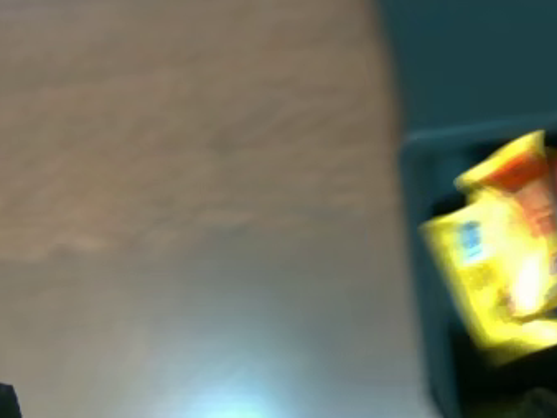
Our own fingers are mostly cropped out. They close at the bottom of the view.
The yellow packet seen at (513, 175) lies ahead of the gripper tips, along the gripper axis, by 10 inches.
From the hand's current position, the yellow packet seen at (513, 175) is to the right.
